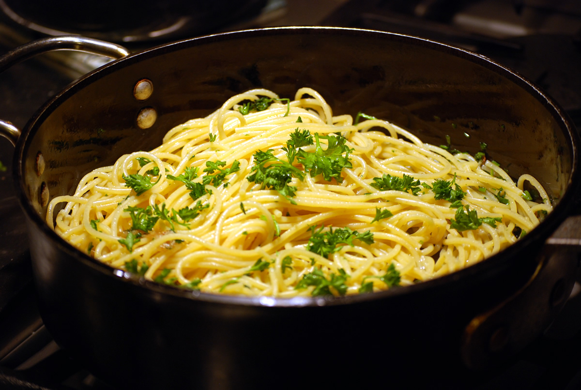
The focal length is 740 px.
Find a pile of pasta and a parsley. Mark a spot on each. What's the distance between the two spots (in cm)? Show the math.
Pile of pasta: at (294, 203), depth ≈ 35.1 cm
Parsley: at (334, 239), depth ≈ 34.3 cm
Gap in the image plane ≈ 2.5 cm
Depth gap = 35.1 - 34.3 = 0.8 cm
Total distance = sqrt(gap in the image plane^2 + depth gap^2) = sqrt(2.5^2 + 0.8^2) = 2.6 cm
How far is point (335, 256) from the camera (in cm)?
34.0
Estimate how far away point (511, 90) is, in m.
0.372
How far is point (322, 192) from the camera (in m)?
0.362
